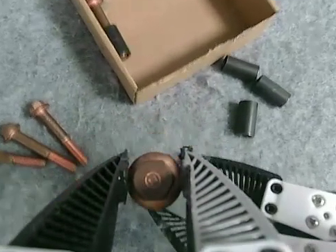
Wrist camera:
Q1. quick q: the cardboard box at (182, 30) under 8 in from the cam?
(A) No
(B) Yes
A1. A

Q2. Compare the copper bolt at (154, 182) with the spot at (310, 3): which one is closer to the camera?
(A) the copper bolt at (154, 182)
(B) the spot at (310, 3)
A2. A

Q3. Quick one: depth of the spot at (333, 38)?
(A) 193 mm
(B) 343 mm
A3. B

